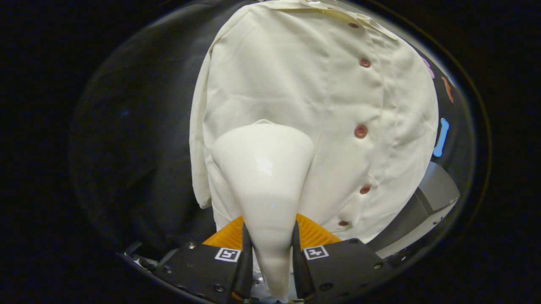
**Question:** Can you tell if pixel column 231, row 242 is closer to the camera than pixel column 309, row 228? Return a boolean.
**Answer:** true

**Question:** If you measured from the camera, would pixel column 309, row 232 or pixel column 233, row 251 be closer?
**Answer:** pixel column 233, row 251

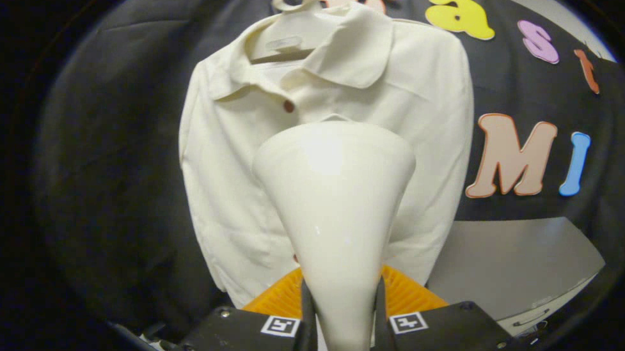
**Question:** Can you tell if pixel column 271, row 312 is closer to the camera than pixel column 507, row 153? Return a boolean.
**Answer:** true

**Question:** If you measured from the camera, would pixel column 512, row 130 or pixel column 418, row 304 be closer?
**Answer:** pixel column 418, row 304

